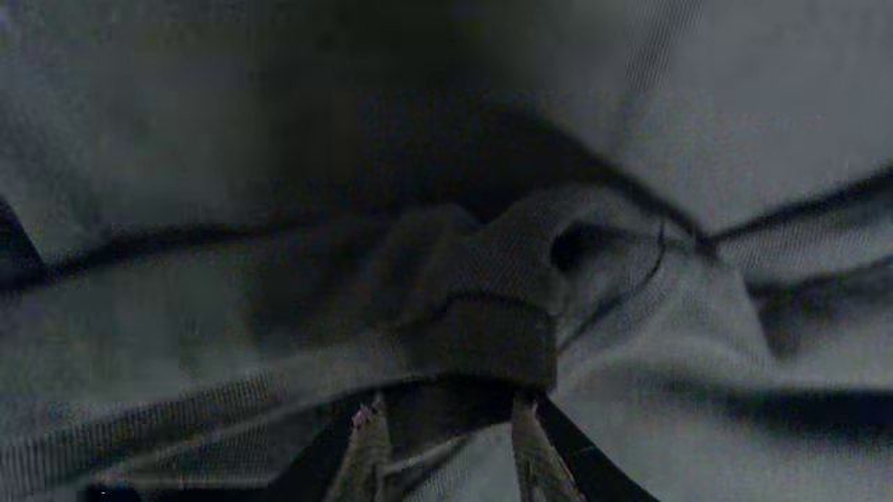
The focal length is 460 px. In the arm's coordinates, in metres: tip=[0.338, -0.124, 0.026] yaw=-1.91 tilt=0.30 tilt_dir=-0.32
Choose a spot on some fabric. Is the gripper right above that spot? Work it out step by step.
Fabric: at (487, 328)
Going straight down, the gripper lands at: (445, 381)
Gap right in the picture ~ 0.010 m
Gap up in the picture ~ 0.014 m
Picture right, in the arm's axes = (cos(yaw), sin(yaw)) = (cos(-1.91), sin(-1.91)) = (-0.333, -0.943)
Picture up, in the arm's axes = (-sin(yaw), cos(yaw)) = (0.943, -0.333)
Move = gap right * picture right + gap up * picture up = 0.010 * (-0.333, -0.943) + 0.014 * (0.943, -0.333) = (0.010, -0.014) m
Target = tip + move = (0.338, -0.124) + (0.010, -0.014) = (0.348, -0.138) m
Distance to move = sqrt(0.010**2 + (-0.014)**2) = 0.017 m
Lined up (within 0.02 m)? 0.017 < 0.02, so yes
